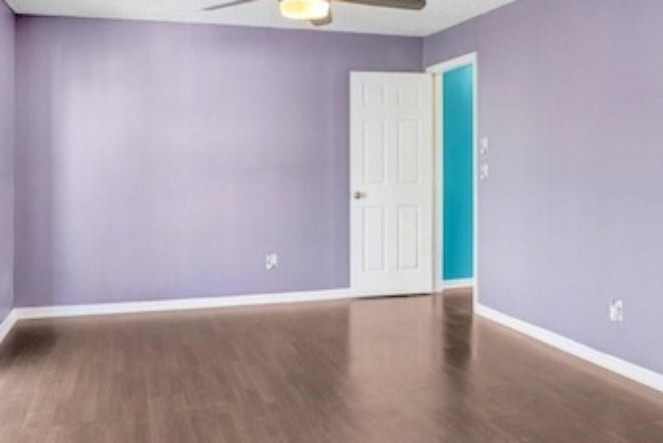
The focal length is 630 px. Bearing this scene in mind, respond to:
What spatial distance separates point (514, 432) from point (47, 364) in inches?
115

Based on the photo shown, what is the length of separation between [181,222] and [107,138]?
963 mm

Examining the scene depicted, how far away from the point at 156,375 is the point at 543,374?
2.34m

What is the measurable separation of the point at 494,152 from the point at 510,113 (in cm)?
38

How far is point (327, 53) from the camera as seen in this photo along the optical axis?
19.3 feet

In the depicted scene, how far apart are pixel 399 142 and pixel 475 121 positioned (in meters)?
0.95

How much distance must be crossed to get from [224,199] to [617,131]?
339 cm

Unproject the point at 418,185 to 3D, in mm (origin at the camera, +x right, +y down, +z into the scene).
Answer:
(868, -367, 6173)

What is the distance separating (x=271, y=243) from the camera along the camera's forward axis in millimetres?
5896

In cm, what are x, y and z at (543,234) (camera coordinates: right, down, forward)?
(154, 8, 455)

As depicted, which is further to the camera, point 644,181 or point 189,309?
point 189,309

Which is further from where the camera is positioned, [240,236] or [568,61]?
[240,236]

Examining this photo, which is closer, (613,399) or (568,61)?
(613,399)

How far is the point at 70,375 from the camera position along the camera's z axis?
396cm

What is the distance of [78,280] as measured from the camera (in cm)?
546

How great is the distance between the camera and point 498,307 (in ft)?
16.9

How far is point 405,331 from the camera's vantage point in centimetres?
495

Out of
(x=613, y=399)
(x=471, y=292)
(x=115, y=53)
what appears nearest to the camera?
(x=613, y=399)

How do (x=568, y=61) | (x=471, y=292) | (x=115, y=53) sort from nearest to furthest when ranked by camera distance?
1. (x=568, y=61)
2. (x=115, y=53)
3. (x=471, y=292)

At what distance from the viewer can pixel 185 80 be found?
555 cm

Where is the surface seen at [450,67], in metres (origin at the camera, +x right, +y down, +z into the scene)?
(1.12, -1.46, 5.77)

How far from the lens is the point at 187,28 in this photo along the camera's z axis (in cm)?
550

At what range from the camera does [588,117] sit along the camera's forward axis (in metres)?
4.03
